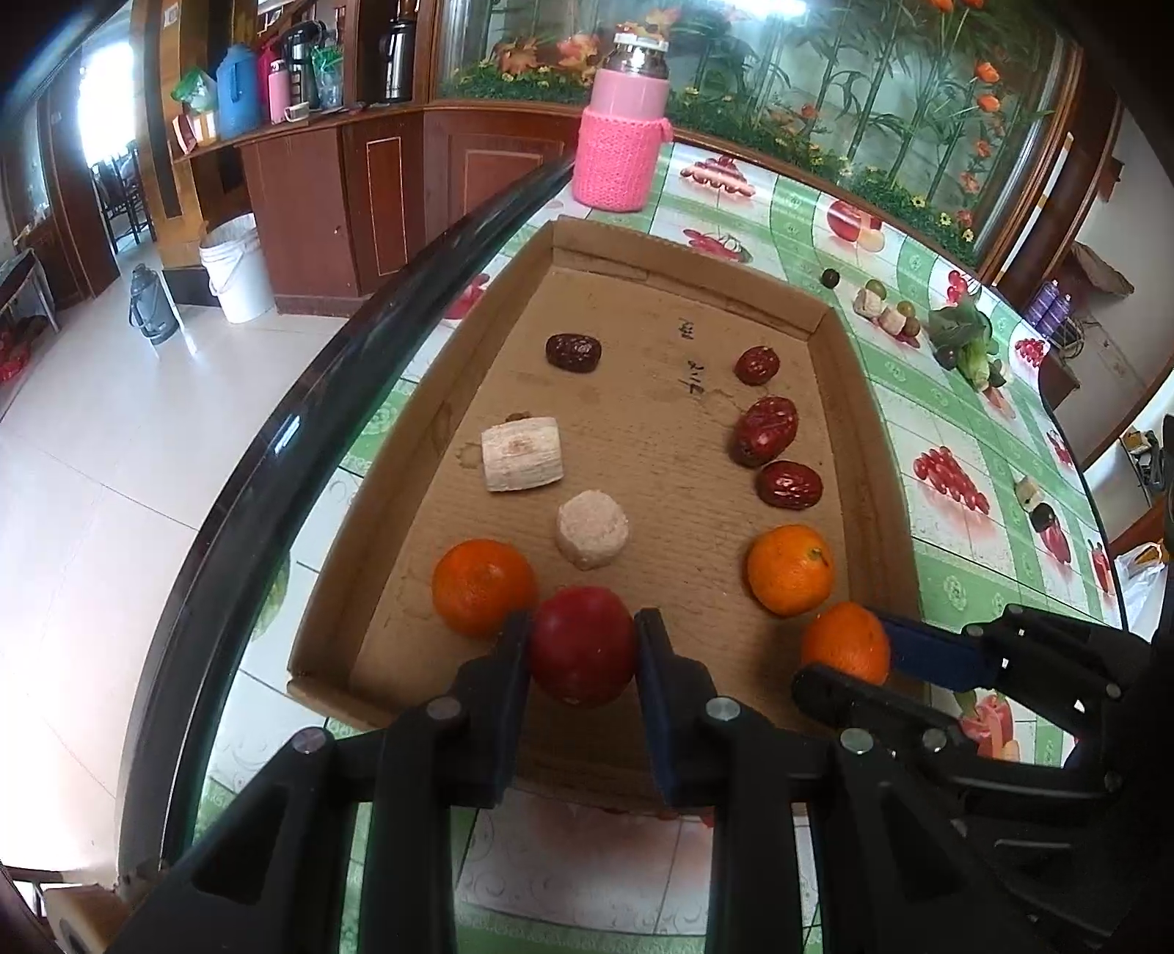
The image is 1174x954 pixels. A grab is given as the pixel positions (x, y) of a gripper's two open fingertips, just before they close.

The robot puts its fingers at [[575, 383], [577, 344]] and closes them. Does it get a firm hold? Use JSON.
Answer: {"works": true}

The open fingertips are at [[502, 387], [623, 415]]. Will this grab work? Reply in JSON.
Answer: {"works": false, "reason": "misses"}

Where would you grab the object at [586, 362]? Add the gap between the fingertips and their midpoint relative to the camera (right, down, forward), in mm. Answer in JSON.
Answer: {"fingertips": [[535, 379], [608, 347]], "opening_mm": 49, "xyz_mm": [-3, -73, 220]}

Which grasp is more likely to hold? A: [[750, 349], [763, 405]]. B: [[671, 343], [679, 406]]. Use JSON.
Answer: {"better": "A", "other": "misses"}

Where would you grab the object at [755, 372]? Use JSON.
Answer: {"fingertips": [[737, 352], [770, 399]]}

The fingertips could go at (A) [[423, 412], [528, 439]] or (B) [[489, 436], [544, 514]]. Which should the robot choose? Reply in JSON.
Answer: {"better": "B", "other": "finger_hits_object"}

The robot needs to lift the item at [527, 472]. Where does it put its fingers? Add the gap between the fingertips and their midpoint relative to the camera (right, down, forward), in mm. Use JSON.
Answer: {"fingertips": [[440, 492], [591, 450]], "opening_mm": 65, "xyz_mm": [-24, -14, 177]}

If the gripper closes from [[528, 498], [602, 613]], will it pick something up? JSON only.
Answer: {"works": false, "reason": "blocked"}

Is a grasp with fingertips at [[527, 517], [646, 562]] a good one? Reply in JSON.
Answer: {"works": true}

